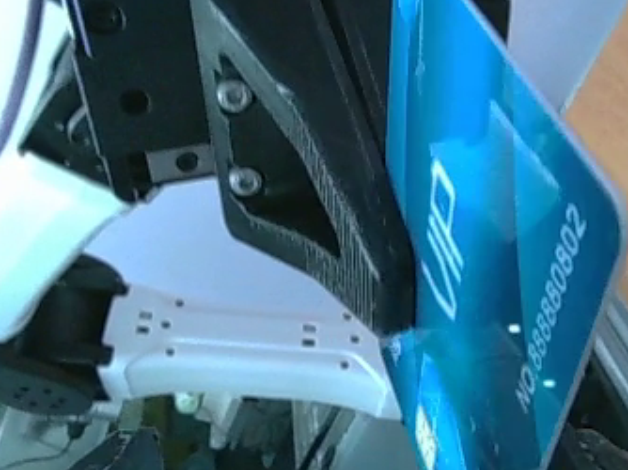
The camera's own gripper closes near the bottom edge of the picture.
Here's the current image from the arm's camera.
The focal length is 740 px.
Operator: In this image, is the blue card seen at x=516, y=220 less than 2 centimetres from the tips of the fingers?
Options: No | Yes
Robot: No
